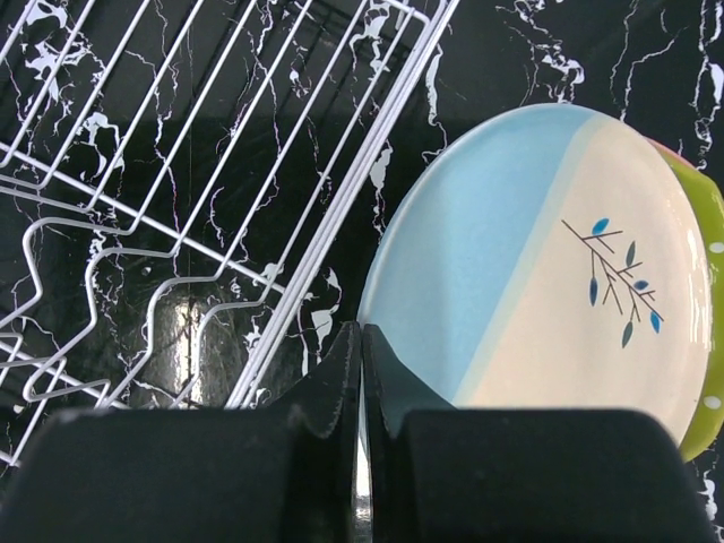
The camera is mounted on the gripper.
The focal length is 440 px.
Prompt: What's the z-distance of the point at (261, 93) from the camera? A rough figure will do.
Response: 29 centimeters

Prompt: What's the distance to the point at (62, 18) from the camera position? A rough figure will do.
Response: 29 centimeters

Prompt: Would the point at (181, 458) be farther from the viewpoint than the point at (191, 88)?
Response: no

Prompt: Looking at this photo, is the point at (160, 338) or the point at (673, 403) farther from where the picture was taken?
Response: the point at (160, 338)

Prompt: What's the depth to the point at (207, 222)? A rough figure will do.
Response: 29 centimeters

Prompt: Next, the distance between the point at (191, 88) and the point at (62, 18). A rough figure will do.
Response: 10 centimeters

